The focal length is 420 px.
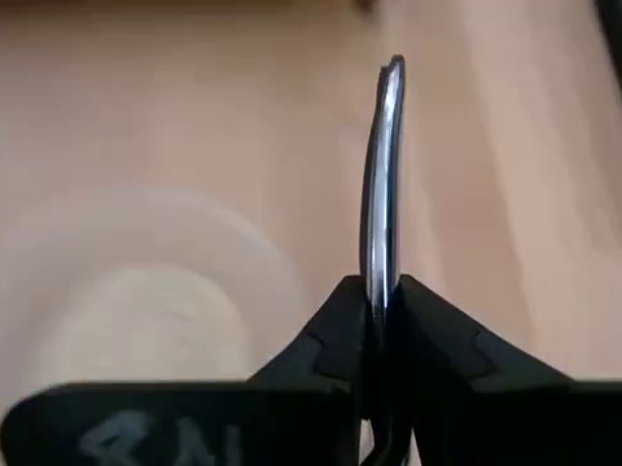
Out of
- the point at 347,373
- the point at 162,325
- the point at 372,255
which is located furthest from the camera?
the point at 162,325

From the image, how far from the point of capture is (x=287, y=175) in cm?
25.3

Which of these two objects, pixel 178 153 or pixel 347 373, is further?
pixel 178 153

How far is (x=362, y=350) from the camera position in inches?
2.94

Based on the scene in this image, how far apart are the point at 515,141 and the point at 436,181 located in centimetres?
6.3

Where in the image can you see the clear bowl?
(119,304)

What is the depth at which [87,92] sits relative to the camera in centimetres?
26.3

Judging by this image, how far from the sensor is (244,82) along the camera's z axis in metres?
0.27

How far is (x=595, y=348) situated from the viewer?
9.07 inches

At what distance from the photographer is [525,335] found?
0.760 feet

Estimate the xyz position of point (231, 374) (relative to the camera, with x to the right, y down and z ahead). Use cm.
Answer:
(-4.0, 7.1, 21.3)

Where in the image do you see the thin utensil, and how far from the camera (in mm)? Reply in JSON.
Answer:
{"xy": [381, 181], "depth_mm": 98}

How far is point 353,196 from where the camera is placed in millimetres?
251

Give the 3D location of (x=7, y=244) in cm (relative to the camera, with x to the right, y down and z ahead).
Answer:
(-16.5, 0.6, 23.8)

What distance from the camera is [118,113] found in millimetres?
261

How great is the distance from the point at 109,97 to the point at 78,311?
131 millimetres

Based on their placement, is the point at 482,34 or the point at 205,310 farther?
the point at 482,34

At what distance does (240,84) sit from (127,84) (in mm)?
69

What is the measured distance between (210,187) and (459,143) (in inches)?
6.19
